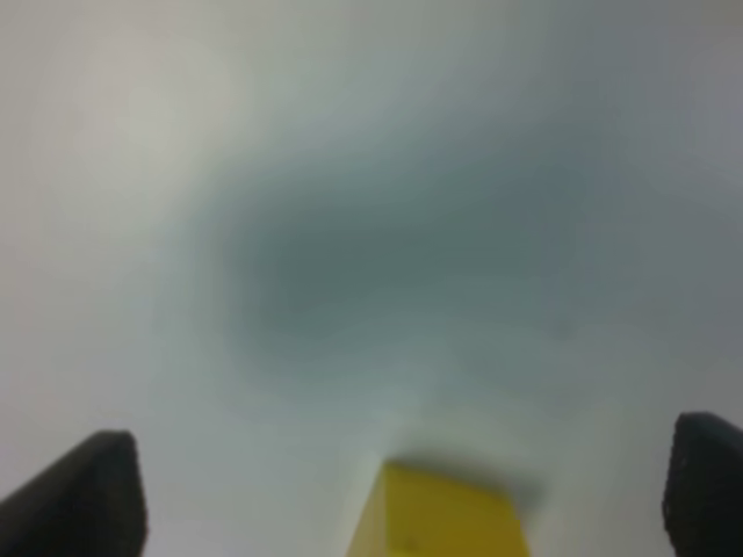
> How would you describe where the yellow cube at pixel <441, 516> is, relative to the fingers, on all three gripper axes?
Right by 1.8 cm / down by 6.4 cm / forward by 5.7 cm.
